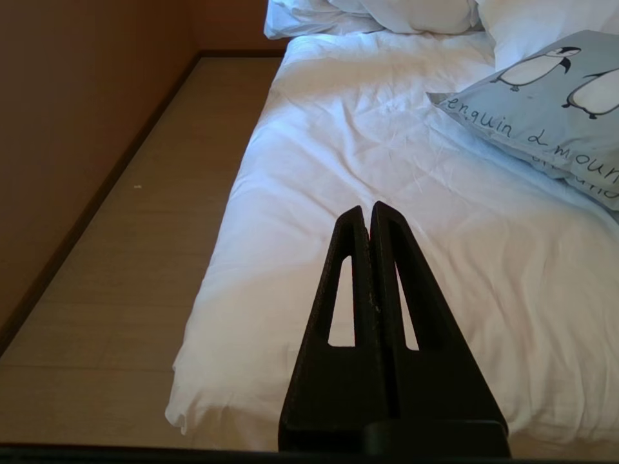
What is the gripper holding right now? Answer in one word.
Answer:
Nothing
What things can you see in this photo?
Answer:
A bed with white bedding and pillows, a printed cushion, a wooden floor, a wall and a black gripper.
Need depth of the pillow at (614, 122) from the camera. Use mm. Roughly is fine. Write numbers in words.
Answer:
five hundred three millimetres
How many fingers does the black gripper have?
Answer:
Two fingers
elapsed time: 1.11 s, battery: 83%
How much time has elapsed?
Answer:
The elapsed time is 1.11 s.
